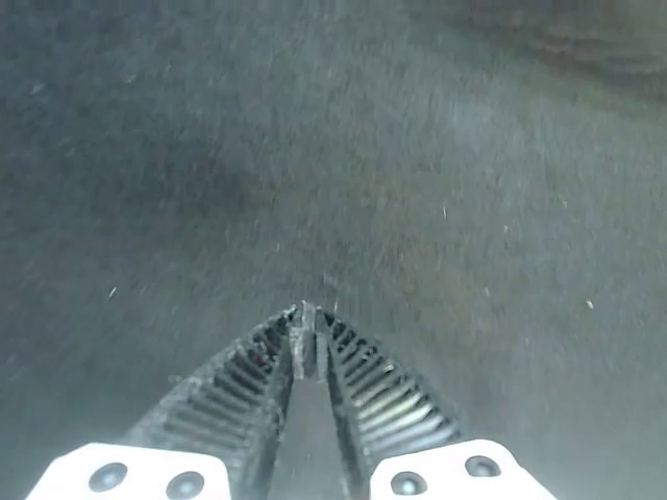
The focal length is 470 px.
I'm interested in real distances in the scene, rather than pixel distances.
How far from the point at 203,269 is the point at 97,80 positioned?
0.253 ft

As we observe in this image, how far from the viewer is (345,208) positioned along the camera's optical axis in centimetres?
18.3

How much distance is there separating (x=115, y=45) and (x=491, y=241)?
0.160 m

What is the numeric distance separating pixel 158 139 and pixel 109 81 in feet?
0.085

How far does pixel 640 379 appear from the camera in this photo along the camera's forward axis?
0.203 meters

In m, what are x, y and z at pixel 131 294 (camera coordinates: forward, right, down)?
(0.176, -0.073, 0.019)

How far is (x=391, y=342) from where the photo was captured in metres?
0.189

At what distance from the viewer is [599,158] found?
0.194 metres

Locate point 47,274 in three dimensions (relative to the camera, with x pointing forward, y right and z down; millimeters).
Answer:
(173, -102, 12)

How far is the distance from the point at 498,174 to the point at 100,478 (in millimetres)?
168

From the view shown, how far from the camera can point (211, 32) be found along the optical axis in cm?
17.4

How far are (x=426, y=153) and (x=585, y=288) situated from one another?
0.287 ft

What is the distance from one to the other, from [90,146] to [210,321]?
7.7 cm

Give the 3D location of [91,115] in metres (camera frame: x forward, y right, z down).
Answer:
(0.171, -0.085, -0.046)

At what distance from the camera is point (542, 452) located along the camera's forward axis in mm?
200

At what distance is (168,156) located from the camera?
0.175m

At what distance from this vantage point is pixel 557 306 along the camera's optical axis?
19.6cm

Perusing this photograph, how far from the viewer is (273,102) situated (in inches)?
7.00
